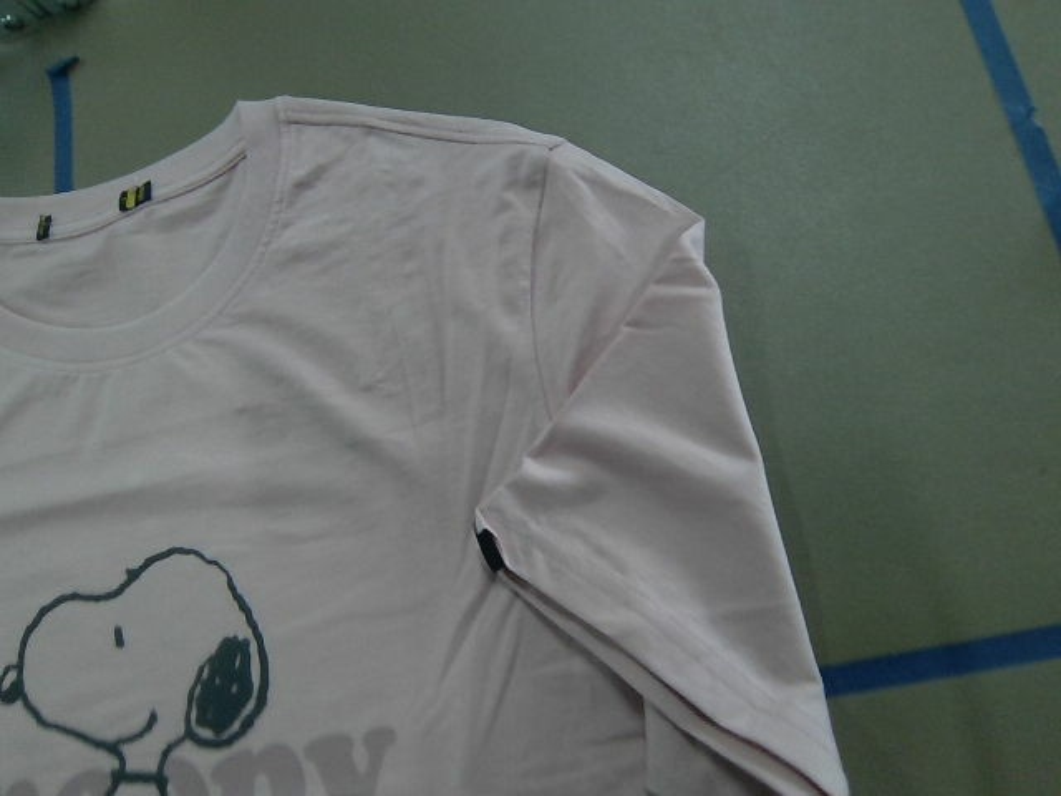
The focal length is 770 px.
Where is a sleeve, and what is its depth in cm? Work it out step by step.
Location: (632, 526)
Edge pixels: (476, 526), (759, 454)
Span in the image = √((759 - 476)² + (526 - 454)²) = 292 px
Actual span ≈ 10.2 cm
Distance = focal length × actual span / span in the image = 770 × 10.2 / 292 = 26.9 cm
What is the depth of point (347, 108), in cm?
34.3
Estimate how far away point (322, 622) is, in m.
0.29
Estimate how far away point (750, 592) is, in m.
0.26
